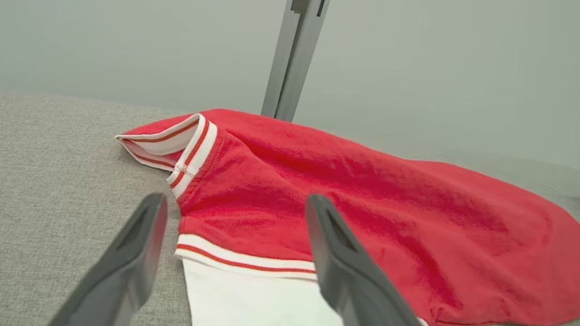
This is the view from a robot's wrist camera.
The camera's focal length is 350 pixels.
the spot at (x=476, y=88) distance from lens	86 centimetres
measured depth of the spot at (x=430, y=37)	77 centimetres
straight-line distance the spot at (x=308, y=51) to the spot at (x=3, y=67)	59 centimetres
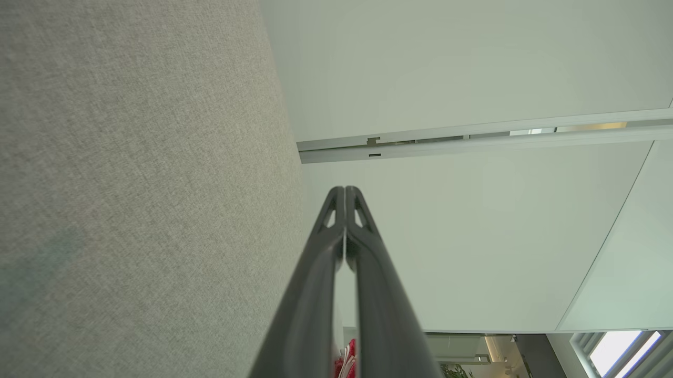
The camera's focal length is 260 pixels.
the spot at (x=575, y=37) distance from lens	53 centimetres
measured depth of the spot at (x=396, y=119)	68 centimetres
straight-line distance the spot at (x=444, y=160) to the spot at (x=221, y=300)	68 centimetres
